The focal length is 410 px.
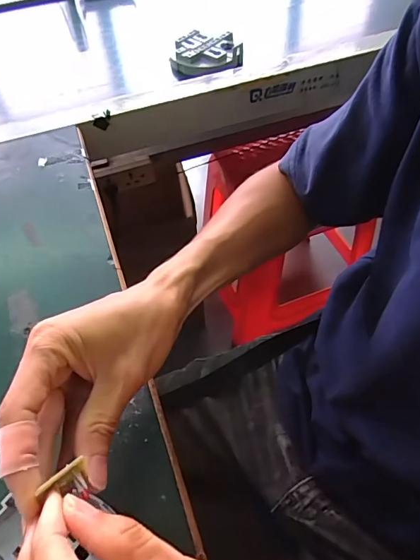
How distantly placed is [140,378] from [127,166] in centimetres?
61.7

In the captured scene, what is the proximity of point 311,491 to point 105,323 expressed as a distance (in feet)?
1.091

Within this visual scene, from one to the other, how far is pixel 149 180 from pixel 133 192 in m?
0.041

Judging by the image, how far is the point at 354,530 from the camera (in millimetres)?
414

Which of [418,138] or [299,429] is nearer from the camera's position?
[418,138]

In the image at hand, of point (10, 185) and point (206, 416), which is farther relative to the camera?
point (206, 416)

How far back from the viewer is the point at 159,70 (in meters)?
1.200

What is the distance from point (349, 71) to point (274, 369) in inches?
16.72

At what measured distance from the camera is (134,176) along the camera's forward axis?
31.56 inches

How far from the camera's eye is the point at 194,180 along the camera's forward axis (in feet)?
4.911

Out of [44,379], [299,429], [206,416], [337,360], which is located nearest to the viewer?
[44,379]

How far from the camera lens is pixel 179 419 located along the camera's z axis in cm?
52.6

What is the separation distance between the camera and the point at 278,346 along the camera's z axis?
500 millimetres

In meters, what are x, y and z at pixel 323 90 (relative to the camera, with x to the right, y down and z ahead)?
(0.164, -0.275, 0.583)

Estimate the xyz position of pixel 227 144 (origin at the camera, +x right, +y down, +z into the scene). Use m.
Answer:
(0.037, -0.289, 0.858)

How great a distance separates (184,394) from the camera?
1.752ft

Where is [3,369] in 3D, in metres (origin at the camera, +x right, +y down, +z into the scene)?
(-0.162, 0.070, 0.317)

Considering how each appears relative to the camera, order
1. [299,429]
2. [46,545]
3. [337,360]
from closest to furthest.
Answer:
[46,545], [337,360], [299,429]

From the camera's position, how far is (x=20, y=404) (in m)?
0.194

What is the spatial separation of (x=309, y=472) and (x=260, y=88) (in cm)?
47.9

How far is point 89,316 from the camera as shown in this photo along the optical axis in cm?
23.1

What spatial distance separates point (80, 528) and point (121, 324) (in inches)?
3.96

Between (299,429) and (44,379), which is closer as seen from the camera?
(44,379)
